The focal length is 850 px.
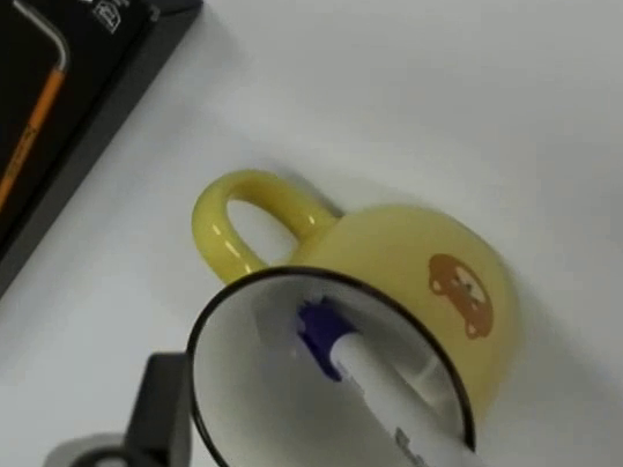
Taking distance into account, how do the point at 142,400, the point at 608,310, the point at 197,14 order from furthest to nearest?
the point at 197,14, the point at 608,310, the point at 142,400

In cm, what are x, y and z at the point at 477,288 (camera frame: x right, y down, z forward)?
(5.4, 1.8, 27.8)

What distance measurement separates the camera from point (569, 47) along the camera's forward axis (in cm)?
27.8

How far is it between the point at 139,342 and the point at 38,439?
10.8 centimetres

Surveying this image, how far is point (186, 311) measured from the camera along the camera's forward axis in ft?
1.246

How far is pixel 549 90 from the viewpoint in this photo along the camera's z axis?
28.5 centimetres

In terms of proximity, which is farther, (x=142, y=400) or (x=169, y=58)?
(x=169, y=58)

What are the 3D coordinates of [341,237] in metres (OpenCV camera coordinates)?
(0.010, 0.002, 0.281)

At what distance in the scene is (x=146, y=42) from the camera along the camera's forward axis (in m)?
0.307

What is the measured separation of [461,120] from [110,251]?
17.5 centimetres

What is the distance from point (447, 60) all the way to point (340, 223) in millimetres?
66

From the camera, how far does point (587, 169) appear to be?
0.946ft

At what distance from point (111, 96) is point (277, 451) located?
0.478 feet

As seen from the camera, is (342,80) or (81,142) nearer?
(342,80)

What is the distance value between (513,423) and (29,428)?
10.52 inches

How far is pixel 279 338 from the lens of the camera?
1.009 ft

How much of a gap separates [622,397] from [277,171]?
0.501 feet

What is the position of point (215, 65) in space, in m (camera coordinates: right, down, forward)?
(-0.038, -0.065, 0.332)

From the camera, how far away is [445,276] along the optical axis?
26.9 centimetres

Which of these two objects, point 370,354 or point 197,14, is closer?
point 370,354

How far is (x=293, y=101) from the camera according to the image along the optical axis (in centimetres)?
32.4

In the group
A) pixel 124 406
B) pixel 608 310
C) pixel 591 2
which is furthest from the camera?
pixel 124 406

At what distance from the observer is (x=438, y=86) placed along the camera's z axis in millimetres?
299
